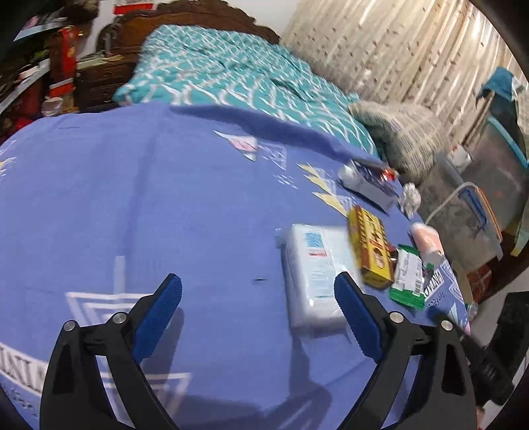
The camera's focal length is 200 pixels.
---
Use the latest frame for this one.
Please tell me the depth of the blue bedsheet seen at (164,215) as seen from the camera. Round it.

19 cm.

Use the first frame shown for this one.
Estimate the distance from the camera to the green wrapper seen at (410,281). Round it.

22 cm.

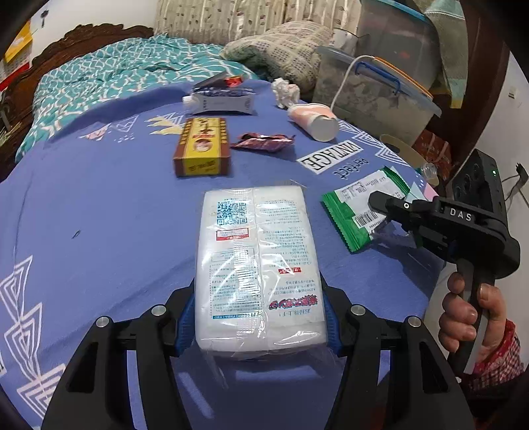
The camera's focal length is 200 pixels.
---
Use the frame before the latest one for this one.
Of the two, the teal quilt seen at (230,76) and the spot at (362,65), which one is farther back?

The spot at (362,65).

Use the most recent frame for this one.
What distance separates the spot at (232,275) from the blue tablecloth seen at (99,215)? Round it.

16 cm.

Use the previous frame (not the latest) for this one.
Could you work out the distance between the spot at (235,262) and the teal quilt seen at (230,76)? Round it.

87 cm.

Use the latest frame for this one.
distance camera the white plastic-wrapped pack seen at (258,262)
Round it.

10 cm.

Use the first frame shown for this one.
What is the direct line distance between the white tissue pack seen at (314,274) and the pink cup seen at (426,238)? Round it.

32 cm.

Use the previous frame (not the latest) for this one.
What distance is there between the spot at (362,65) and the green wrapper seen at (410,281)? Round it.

164 cm.

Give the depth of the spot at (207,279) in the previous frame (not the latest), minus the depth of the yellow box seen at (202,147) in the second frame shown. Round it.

-4 cm.

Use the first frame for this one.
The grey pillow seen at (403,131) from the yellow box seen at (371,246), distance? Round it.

62 cm.

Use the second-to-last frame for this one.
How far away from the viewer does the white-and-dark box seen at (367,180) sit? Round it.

34 cm.

